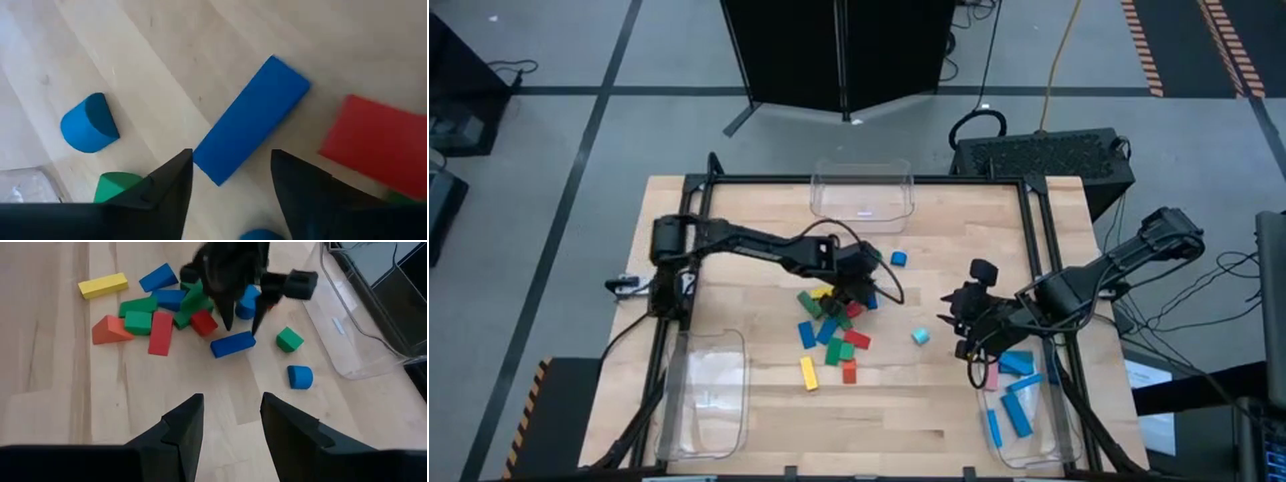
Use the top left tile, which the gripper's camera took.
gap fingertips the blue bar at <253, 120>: 2 centimetres.
